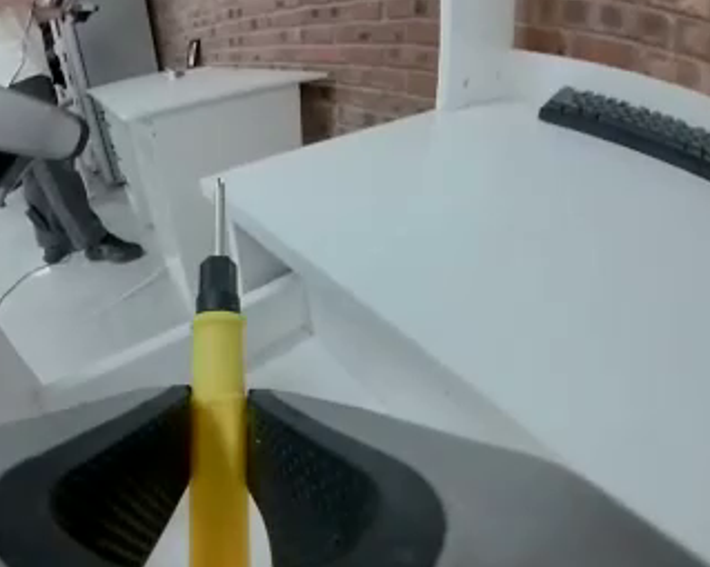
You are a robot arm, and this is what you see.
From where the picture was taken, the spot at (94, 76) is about 137 centimeters away.
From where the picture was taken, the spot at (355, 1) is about 73 centimeters away.
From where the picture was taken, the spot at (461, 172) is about 29 centimeters away.
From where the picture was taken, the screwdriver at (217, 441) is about 10 centimeters away.
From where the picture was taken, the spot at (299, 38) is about 91 centimeters away.
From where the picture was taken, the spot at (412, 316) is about 16 centimeters away.
